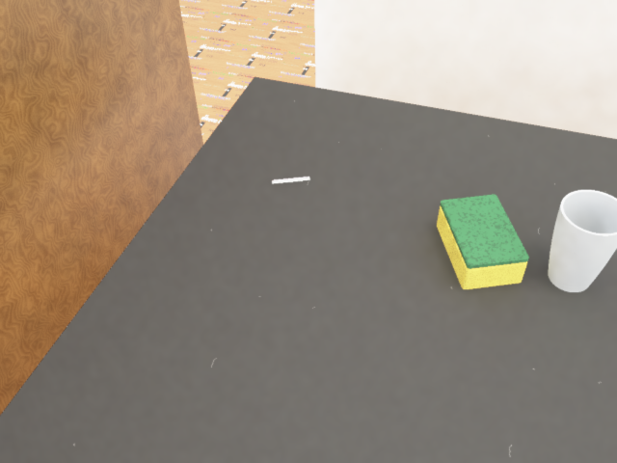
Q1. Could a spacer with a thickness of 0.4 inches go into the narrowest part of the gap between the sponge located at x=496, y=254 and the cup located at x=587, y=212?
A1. Yes

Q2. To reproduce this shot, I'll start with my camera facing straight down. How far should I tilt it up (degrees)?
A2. 45°

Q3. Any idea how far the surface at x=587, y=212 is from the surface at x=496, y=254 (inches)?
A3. 3.5 inches

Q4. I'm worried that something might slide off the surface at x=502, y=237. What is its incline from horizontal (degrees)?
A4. 0°

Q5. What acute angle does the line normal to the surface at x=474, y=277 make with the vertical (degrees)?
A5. 90°

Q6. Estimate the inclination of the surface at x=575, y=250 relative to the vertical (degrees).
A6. 5°

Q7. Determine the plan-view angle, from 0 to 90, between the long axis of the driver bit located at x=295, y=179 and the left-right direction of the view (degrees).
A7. 7°

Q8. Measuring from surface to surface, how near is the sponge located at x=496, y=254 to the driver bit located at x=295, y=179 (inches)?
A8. 5.7 inches

